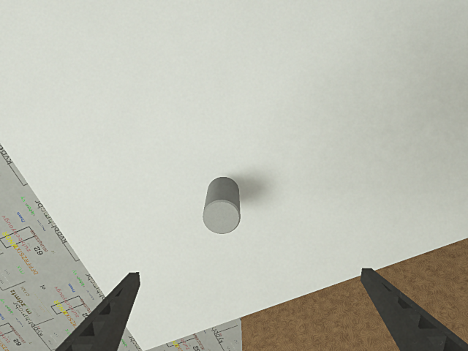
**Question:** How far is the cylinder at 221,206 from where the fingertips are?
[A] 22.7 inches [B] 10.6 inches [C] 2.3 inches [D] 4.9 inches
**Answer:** D

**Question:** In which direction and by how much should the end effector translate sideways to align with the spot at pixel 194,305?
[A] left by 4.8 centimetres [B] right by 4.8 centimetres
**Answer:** A

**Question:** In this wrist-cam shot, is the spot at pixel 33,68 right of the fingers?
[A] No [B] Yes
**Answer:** A

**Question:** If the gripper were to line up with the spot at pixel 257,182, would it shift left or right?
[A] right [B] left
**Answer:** A

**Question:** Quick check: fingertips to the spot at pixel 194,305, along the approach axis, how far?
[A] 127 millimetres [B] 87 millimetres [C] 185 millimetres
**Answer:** C

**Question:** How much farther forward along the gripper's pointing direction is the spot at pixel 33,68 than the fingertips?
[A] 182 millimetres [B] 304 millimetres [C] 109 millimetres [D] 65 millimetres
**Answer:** A

